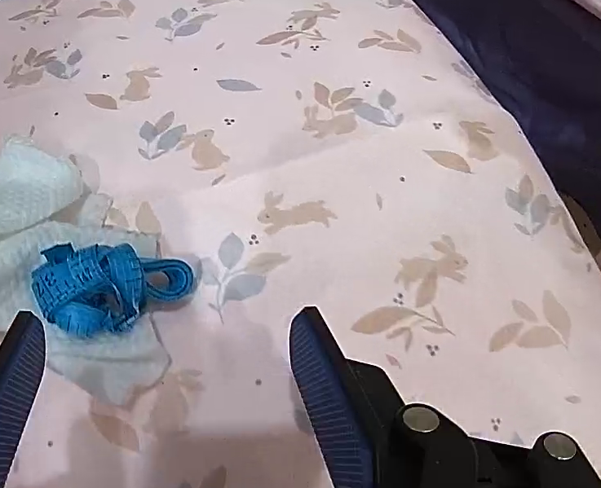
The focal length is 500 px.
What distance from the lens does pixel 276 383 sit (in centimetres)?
16.5

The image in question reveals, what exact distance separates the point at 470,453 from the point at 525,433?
3.92 inches

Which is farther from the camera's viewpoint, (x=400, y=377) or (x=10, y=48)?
(x=10, y=48)

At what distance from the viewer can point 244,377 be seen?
0.17m

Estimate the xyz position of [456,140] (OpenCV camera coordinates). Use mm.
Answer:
(71, -43, 215)

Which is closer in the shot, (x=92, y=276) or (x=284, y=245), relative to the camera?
(x=92, y=276)

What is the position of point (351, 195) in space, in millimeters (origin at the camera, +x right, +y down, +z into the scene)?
(21, -19, 202)

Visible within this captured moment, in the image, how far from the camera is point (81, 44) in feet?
0.80

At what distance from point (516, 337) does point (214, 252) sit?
0.12m

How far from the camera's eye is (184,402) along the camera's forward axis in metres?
0.16

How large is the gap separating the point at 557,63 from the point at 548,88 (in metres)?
0.05

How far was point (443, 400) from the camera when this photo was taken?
164 mm

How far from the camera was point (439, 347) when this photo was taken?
0.17 meters

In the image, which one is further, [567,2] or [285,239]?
[567,2]

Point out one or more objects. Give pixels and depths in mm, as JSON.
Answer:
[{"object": "blue tape measure", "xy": [99, 281], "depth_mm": 151}]

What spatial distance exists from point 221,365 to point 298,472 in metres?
0.04

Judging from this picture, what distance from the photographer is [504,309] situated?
0.587 ft

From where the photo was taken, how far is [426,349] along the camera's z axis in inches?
6.77
